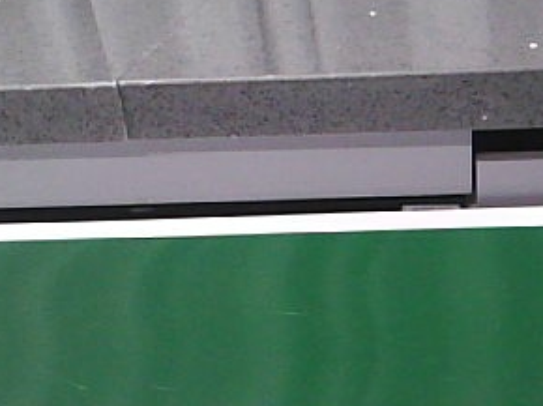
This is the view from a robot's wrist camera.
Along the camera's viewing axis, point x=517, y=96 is 567 mm out.
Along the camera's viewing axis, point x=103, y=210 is 663 mm out.
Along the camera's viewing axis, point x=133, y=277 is 415 mm out.
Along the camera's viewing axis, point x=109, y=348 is 363 mm out.
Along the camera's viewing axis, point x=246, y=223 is 632 mm out.
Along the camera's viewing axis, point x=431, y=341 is 340 mm out.
